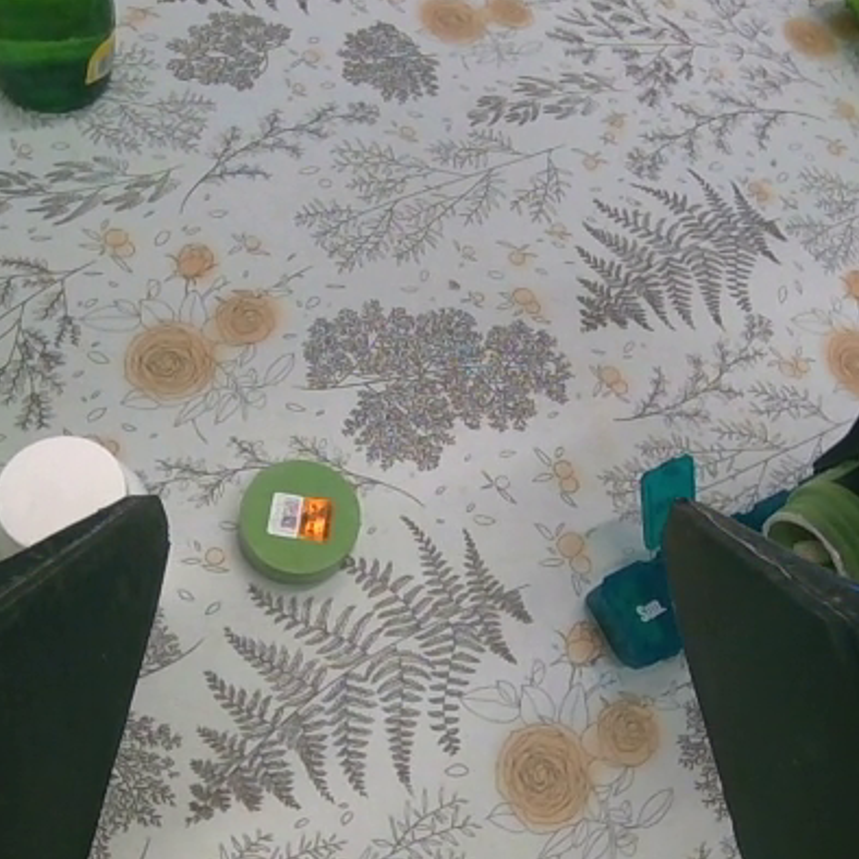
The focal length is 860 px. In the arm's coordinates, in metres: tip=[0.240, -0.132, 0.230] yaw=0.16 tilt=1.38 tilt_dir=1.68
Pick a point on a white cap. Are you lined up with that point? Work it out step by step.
White cap: at (59, 491)
Spot straight below the gripper: (293, 714)
Error right in the image ≈ -0.084 m
Error up in the image ≈ 0.048 m
Image right, in the arm's axes = (cos(yaw), sin(yaw)) = (cos(0.16), sin(0.16)) = (0.987, 0.159)
Image up, in the arm's axes = (-sin(yaw), cos(yaw)) = (-0.159, 0.987)
Move = error right · image right + error up · image up = -0.084 · (0.987, 0.159) + 0.048 · (-0.159, 0.987) = (-0.091, 0.034) m
Goal = tip + move = (0.240, -0.132) + (-0.091, 0.034) = (0.149, -0.098) m
Distance to move = √((-0.091)² + 0.034²) = 0.097 m
Lined up (within 0.02 m)? 0.097 ≥ 0.02, so no
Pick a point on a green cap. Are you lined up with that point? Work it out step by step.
Green cap: at (299, 519)
Spot straight below the gripper: (293, 714)
Error right in the image ≈ -0.005 m
Error up in the image ≈ 0.072 m
Image right, in the arm's axes = (cos(yaw), sin(yaw)) = (cos(0.16), sin(0.16)) = (0.987, 0.159)
Image up, in the arm's axes = (-sin(yaw), cos(yaw)) = (-0.159, 0.987)
Move = error right · image right + error up · image up = -0.005 · (0.987, 0.159) + 0.072 · (-0.159, 0.987) = (-0.016, 0.070) m
Goal = tip + move = (0.240, -0.132) + (-0.016, 0.070) = (0.224, -0.062) m
Distance to move = √((-0.016)² + 0.070²) = 0.072 m
Lined up (within 0.02 m)? 0.072 ≥ 0.02, so no
